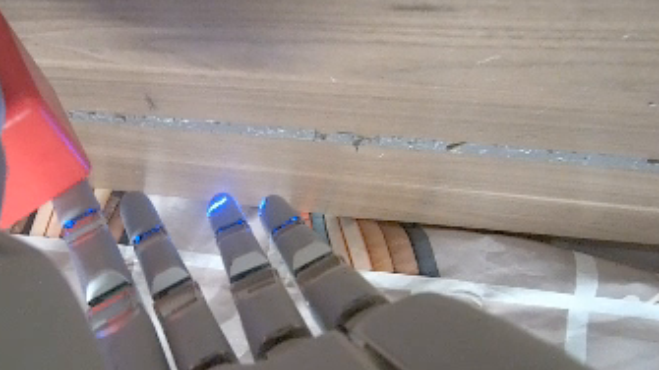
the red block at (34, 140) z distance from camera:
11.0 cm
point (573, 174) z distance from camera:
35.3 cm
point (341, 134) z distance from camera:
30.5 cm
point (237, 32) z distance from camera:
19.9 cm
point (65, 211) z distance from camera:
12.7 cm
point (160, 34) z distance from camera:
20.0 cm
